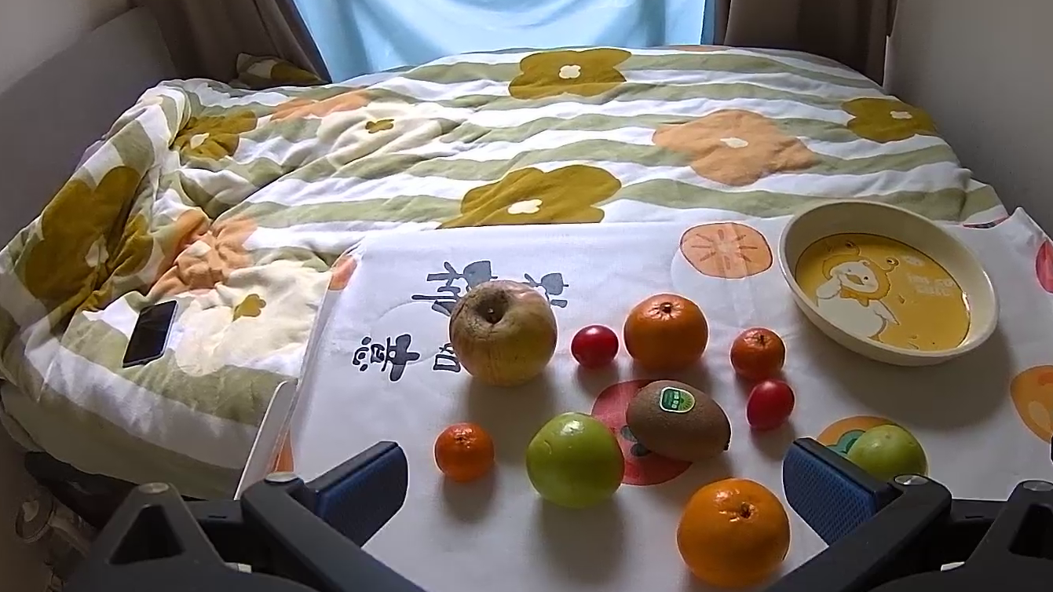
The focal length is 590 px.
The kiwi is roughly 4.6 cm across.
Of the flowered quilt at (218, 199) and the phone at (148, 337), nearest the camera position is the phone.
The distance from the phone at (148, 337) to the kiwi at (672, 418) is 81.6 cm.
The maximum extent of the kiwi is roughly 6.5 cm.
